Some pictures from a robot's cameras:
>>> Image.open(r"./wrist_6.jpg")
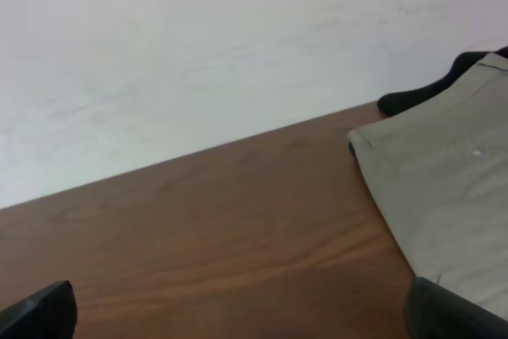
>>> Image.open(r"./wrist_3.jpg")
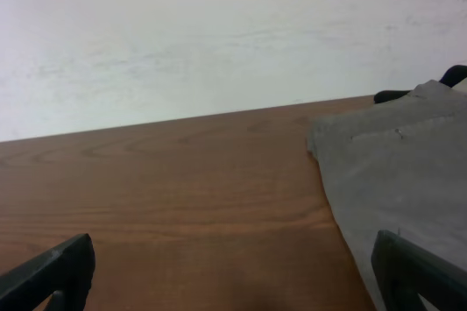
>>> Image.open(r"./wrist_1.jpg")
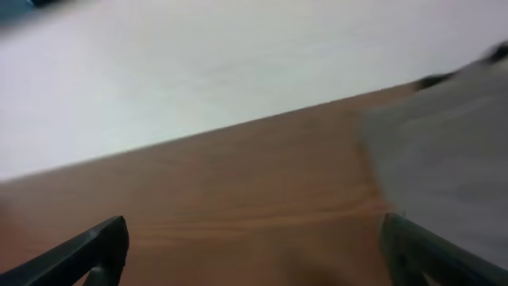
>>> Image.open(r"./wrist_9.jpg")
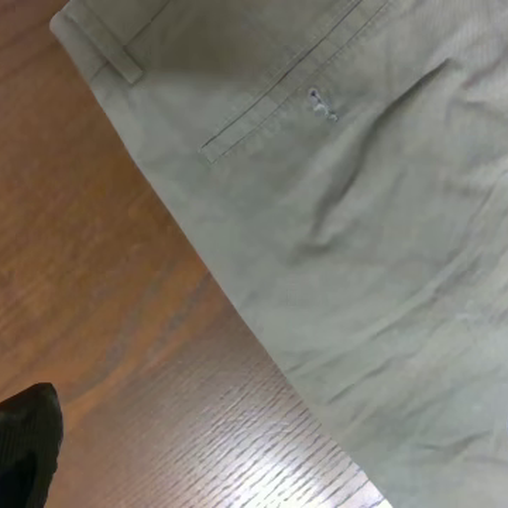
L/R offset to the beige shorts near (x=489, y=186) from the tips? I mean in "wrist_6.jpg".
I'd say 21.4 cm right.

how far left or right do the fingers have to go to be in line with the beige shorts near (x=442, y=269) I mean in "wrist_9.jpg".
8.9 cm right, more or less.

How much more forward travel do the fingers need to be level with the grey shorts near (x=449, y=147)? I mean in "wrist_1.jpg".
About 21.1 cm along the axis.

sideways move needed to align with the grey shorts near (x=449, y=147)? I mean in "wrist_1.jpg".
24.0 cm right.

